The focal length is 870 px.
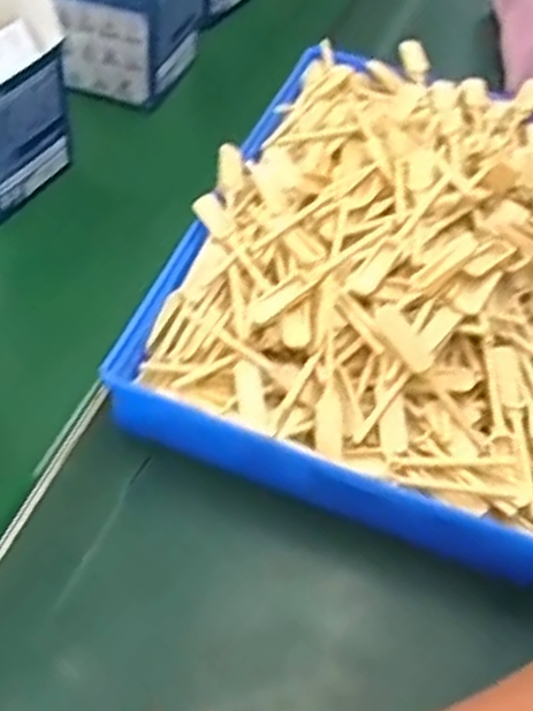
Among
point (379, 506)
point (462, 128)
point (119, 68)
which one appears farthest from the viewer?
point (119, 68)

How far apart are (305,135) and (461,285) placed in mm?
144

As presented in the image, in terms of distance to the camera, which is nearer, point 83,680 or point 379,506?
point 83,680

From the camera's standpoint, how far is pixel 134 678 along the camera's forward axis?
36.7 centimetres

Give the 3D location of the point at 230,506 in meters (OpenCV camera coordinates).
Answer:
(-0.018, 0.072, 0.413)

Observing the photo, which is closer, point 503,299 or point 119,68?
point 503,299

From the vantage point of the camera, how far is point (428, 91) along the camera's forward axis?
575 mm

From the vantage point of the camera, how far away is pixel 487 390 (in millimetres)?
440

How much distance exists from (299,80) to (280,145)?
3.59 inches

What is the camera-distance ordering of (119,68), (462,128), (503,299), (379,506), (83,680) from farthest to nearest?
1. (119,68)
2. (462,128)
3. (503,299)
4. (379,506)
5. (83,680)

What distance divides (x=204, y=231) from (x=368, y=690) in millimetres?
246

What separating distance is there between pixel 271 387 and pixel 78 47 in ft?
1.054

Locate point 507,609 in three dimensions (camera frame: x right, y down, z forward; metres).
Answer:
(0.110, 0.117, 0.410)

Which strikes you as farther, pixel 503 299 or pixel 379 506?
pixel 503 299

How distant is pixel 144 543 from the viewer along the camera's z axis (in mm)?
396

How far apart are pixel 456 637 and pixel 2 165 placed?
361 millimetres

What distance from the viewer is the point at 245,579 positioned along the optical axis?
0.394m

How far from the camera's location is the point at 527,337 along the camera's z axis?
0.450 meters

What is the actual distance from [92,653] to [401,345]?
19.9 centimetres

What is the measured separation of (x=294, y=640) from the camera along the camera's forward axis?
38.0 centimetres

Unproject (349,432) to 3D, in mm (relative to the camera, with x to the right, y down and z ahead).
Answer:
(38, 37, 418)

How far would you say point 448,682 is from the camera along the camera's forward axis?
0.389 meters

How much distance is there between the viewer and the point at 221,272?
0.459 metres
